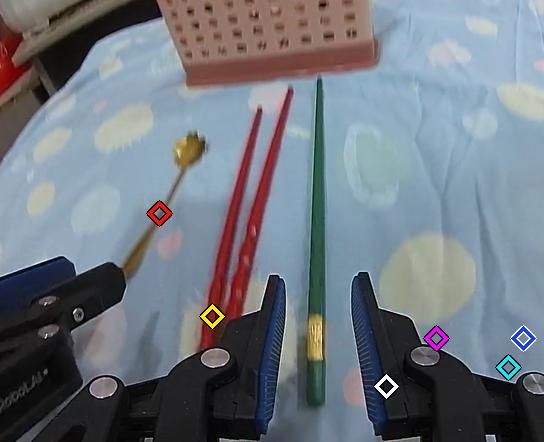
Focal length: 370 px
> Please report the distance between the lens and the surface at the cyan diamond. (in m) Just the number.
0.123
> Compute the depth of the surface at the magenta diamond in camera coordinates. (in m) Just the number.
0.142
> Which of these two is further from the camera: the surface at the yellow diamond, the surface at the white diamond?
surface at the yellow diamond
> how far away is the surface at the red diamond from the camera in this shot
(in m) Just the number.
0.239
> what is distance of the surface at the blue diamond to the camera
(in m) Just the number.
0.127
